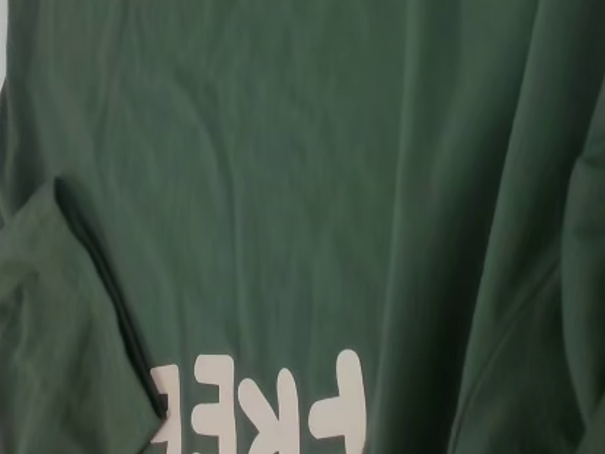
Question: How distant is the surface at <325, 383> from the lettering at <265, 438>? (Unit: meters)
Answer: 0.041 m

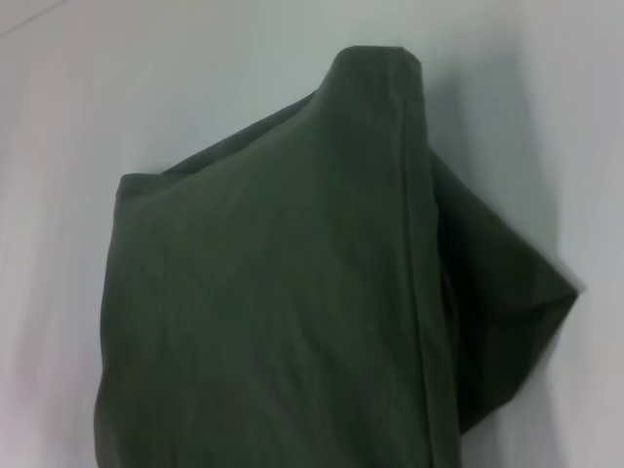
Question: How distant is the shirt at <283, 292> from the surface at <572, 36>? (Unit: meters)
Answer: 0.172 m

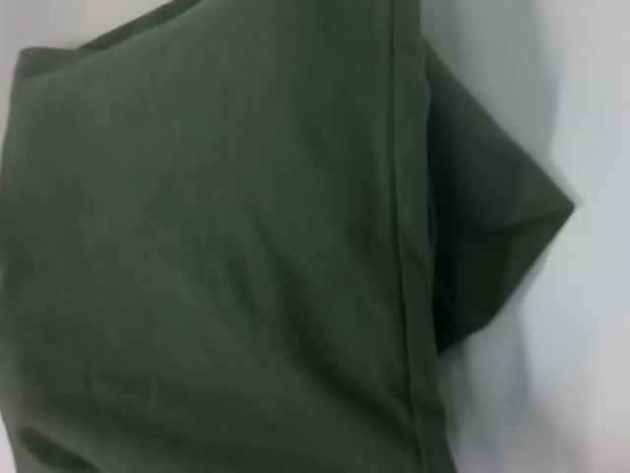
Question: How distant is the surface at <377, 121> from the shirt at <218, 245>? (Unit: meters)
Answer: 0.081 m

